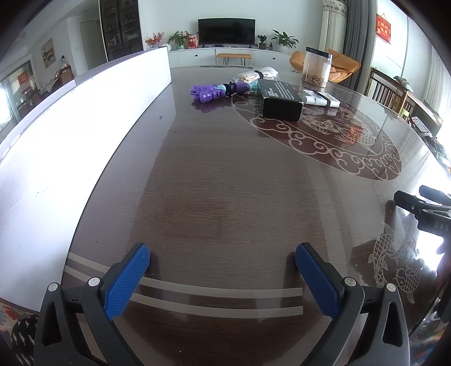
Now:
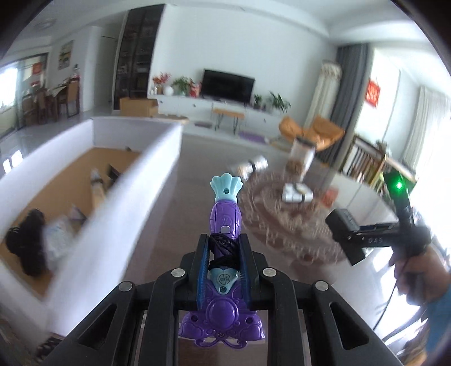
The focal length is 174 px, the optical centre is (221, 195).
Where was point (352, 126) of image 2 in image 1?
[367, 61]
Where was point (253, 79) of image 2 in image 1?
[253, 20]
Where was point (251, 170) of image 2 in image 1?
[258, 78]
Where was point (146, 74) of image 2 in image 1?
[139, 39]
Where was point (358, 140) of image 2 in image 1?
[376, 75]
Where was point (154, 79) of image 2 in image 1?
[148, 41]
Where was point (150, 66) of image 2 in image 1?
[140, 31]
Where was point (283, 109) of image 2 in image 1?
[291, 45]
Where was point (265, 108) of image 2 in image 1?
[272, 46]
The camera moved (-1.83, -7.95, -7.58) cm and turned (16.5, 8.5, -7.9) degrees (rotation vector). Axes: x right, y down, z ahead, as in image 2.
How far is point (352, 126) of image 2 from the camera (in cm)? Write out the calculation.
In image 1: (367, 61)
Lens distortion: too large to triangulate
Estimated depth ≈ 193.2 cm
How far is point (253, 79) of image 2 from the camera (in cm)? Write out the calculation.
In image 1: (253, 20)
Lens distortion: too large to triangulate
Estimated depth ≈ 243.5 cm
